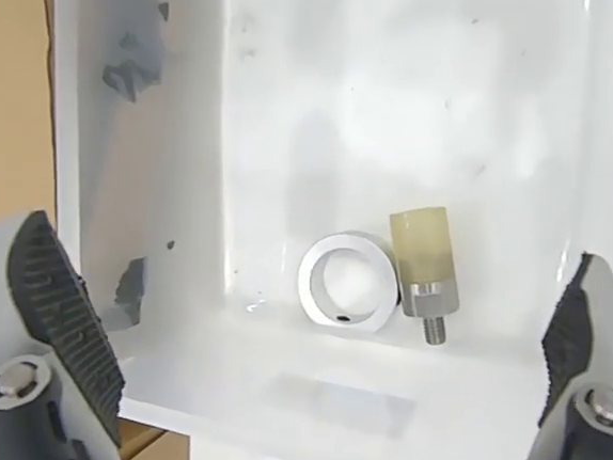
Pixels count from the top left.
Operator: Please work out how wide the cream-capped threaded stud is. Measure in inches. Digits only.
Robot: 1.0
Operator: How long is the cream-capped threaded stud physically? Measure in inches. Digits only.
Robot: 2.4
